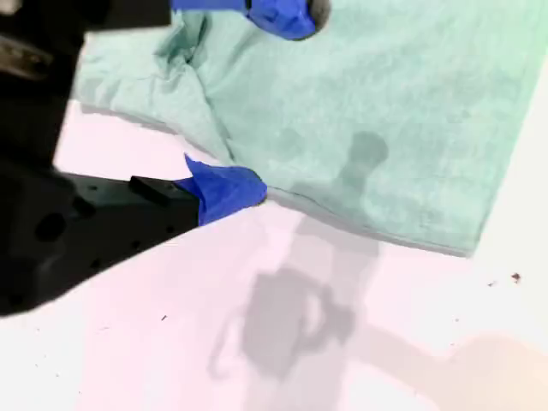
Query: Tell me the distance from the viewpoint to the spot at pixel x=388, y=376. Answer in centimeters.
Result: 13.8 cm
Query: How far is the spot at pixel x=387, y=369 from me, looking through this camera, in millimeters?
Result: 139 mm
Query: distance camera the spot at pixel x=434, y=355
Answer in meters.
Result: 0.133 m
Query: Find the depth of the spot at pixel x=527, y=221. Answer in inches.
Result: 5.1 in
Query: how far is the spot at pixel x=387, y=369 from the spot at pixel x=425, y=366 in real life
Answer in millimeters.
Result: 14 mm
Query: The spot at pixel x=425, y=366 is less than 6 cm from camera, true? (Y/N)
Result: N
